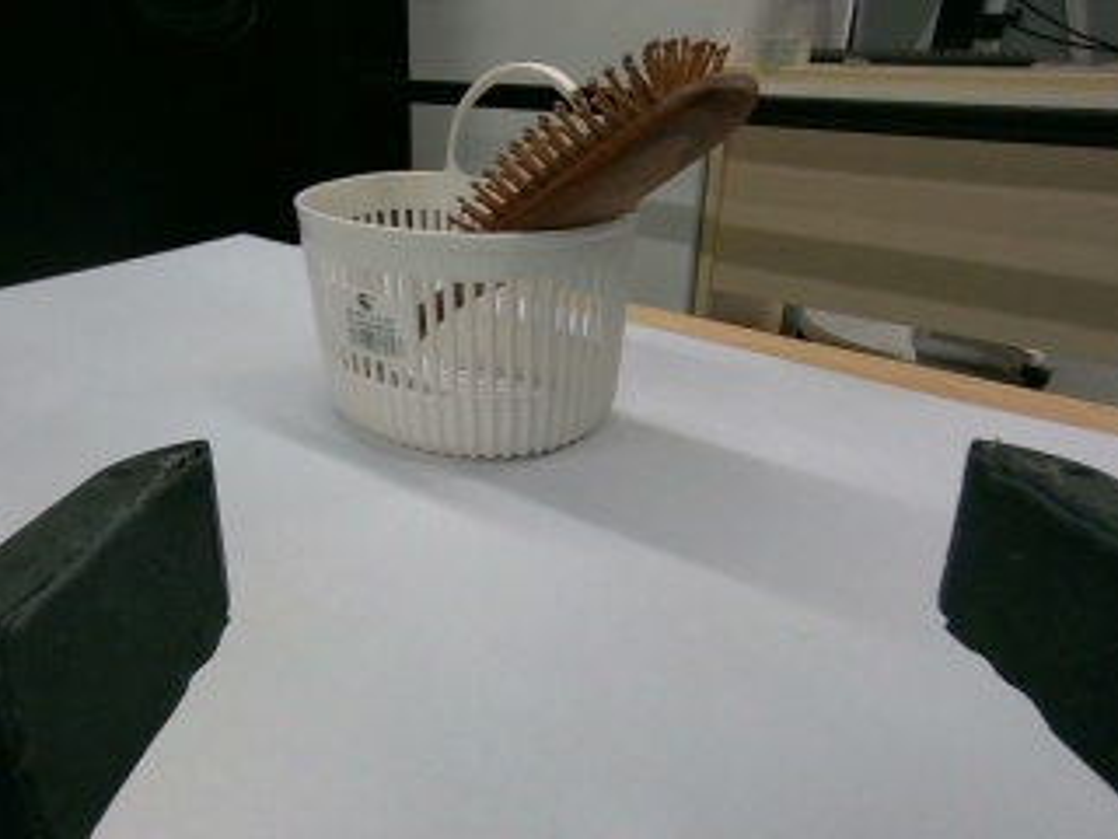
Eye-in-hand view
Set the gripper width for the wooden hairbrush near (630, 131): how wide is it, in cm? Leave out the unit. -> 4.4
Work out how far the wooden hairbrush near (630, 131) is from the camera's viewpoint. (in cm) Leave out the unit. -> 25.0
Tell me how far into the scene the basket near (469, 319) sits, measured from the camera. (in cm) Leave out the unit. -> 29.9
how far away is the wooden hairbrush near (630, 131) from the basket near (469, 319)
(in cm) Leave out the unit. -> 9.3
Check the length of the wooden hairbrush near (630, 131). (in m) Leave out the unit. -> 0.102
